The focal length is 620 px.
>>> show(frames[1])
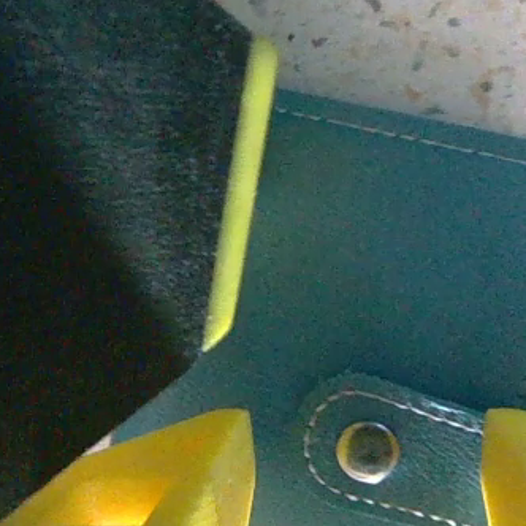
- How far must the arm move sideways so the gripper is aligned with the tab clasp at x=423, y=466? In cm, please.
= 0.9 to the right
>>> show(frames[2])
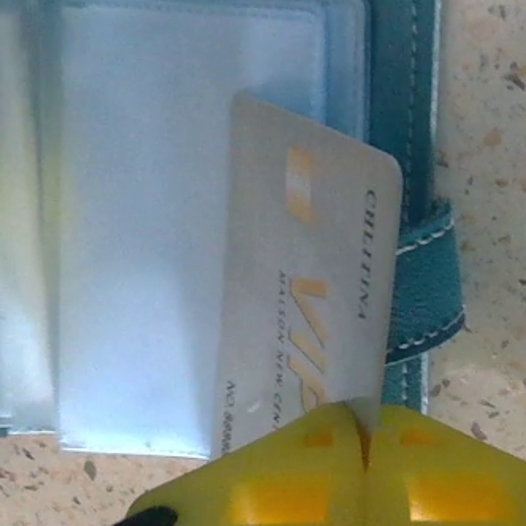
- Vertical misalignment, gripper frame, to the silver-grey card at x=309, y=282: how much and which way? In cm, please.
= 1.8 up
